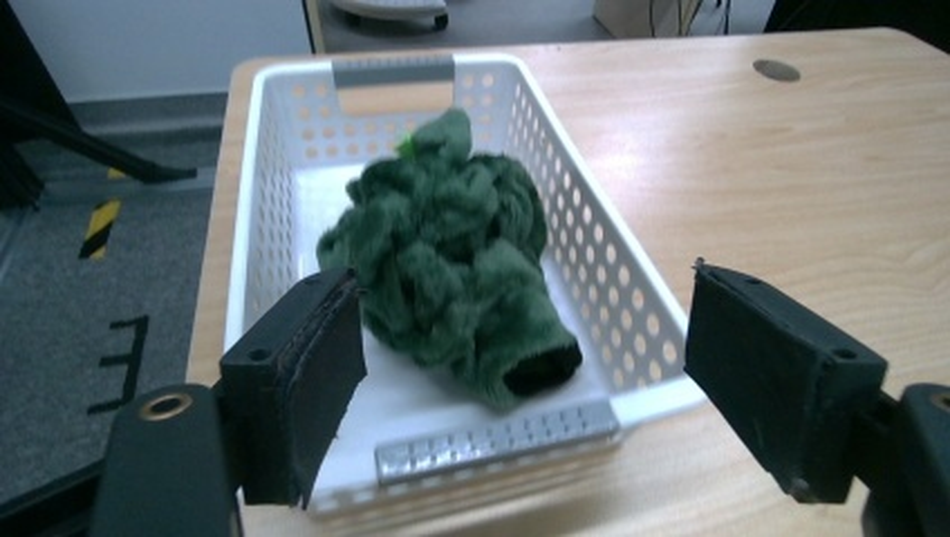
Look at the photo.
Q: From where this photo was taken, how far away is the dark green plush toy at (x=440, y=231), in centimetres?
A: About 20.7 centimetres
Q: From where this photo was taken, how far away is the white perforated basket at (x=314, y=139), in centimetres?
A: About 33.6 centimetres
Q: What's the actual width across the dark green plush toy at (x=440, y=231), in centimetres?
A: About 13.7 centimetres
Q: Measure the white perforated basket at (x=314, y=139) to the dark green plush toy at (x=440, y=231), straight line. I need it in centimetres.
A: About 17.7 centimetres
